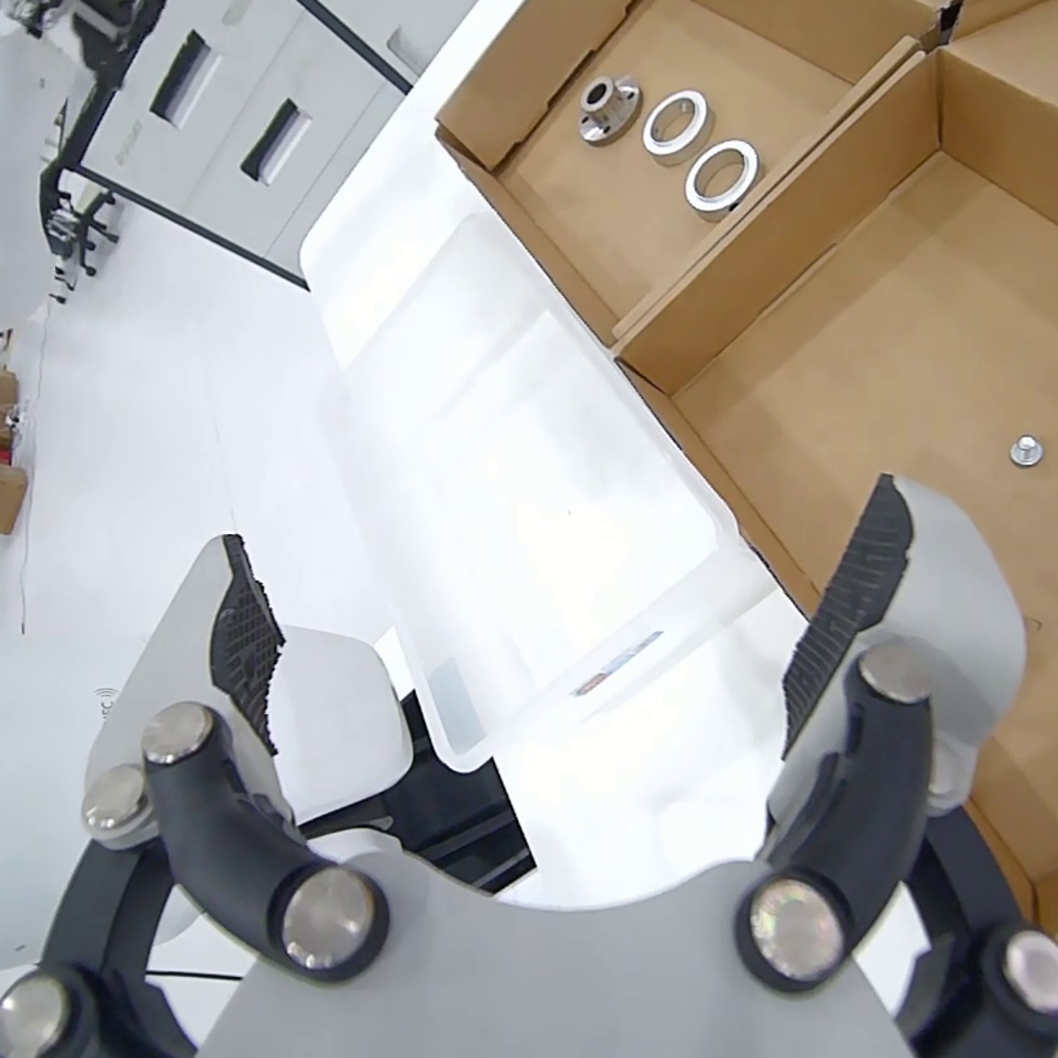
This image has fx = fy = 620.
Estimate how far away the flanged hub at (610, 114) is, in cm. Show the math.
Physical size ≈ 5.0 cm
Endpoints: (610, 142), (612, 78)
Apparent size = sqrt((612 - 610)^2 + (142 - 78)^2) = 64 px
Depth = focal length * physical size / apparent size = 620 * 5.0 / 64 = 48.4 cm
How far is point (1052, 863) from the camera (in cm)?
23.8
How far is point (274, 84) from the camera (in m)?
0.826
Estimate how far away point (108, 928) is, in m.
0.066
